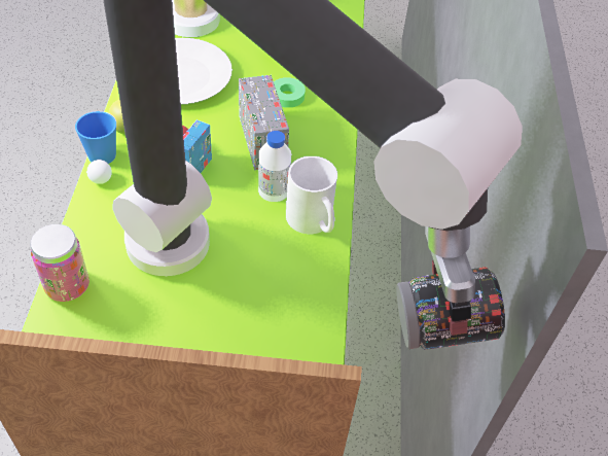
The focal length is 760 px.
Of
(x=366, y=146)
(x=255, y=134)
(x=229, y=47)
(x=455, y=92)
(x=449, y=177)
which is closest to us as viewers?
(x=449, y=177)

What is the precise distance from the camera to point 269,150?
50.81 inches

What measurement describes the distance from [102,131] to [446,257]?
807 millimetres

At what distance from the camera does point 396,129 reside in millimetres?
744

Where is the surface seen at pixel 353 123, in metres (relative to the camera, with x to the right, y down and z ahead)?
(0.050, -0.107, 0.774)

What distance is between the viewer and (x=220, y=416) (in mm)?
1072

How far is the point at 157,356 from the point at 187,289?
0.280m

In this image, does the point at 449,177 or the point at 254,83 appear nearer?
the point at 449,177

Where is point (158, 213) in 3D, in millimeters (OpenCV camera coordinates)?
(-220, -22, 1148)

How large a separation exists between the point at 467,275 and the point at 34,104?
2030 mm

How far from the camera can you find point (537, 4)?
99.0 centimetres

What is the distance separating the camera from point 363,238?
2.207 meters

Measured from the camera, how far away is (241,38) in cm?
166.8

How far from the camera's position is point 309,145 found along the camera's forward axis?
4.810 ft

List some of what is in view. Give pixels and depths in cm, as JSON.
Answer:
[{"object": "mug", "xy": [311, 204], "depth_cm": 126.5}, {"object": "ball", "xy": [99, 172], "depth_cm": 134.1}, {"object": "cup", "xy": [97, 129], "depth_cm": 140.3}, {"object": "box", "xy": [198, 145], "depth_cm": 134.5}]

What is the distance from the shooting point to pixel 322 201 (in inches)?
49.47

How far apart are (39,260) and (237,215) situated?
35.6cm

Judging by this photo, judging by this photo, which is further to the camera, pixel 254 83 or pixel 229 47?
pixel 229 47
